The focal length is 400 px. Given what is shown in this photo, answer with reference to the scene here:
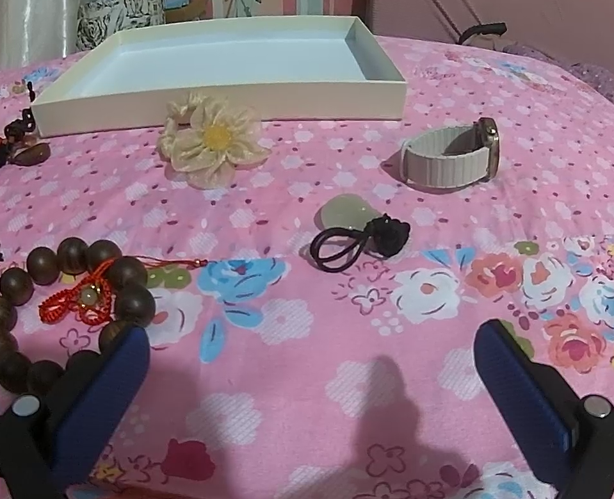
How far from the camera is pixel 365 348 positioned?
16.1 cm

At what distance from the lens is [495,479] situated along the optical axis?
0.116 metres

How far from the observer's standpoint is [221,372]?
151 mm

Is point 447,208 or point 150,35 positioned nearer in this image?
point 447,208

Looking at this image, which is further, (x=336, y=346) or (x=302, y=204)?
(x=302, y=204)

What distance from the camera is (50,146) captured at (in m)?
0.286

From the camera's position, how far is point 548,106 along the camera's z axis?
332mm

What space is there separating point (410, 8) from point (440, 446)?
125.8 cm

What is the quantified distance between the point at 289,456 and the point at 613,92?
120.6 cm

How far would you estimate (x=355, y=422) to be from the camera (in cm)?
13.7

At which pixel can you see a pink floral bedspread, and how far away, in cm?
(308, 299), 18.0 cm

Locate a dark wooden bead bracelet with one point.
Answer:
[65, 318]

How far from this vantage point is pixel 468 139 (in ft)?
0.895

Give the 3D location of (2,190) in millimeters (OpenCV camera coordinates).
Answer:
(-238, -39, 238)

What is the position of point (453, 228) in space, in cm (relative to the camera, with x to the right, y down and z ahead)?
(8.4, -1.1, 21.6)

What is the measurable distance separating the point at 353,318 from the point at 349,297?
1.2cm

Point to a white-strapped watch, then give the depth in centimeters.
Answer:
(449, 162), 22.3 centimeters

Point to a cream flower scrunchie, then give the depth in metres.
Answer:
(213,145), 0.245 metres

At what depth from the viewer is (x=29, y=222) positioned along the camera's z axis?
0.214 m

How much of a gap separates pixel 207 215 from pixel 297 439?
138 mm

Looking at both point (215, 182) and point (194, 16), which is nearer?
point (215, 182)

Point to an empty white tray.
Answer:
(244, 58)
